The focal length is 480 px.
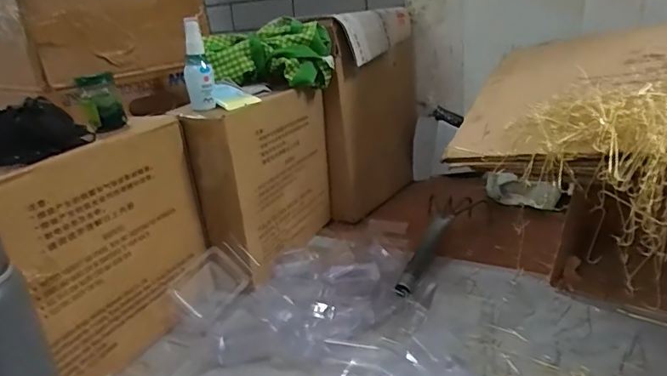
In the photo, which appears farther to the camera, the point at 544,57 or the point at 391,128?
the point at 391,128

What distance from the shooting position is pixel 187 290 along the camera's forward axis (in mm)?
677

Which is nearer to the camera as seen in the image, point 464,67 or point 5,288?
point 5,288

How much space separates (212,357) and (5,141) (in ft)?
1.10

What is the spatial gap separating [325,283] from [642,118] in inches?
16.04

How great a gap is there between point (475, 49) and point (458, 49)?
0.04 m

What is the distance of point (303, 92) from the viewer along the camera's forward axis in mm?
808

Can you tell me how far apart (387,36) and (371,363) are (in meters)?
0.66

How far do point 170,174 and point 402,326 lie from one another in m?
0.35

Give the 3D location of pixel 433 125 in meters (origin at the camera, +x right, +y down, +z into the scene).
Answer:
(0.237, -0.148, 1.126)

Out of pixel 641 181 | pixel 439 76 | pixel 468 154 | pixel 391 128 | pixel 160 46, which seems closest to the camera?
pixel 641 181

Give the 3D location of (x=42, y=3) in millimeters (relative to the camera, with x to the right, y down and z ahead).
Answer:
(-425, -269, 696)

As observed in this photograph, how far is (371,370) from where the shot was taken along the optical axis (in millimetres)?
519

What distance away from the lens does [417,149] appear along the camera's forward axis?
3.694 feet

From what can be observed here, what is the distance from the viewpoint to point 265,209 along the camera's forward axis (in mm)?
721

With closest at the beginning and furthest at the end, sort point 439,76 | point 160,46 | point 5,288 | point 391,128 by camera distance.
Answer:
1. point 5,288
2. point 160,46
3. point 391,128
4. point 439,76

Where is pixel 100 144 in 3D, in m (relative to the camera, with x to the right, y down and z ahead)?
(-0.264, -0.050, 0.541)

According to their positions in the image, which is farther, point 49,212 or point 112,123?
point 112,123

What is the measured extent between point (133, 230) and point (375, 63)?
549 mm

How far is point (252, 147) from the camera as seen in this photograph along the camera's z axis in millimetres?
677

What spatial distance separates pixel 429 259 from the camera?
0.73 metres

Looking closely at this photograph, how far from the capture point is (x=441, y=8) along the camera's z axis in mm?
1057

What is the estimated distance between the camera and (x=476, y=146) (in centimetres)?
57.1
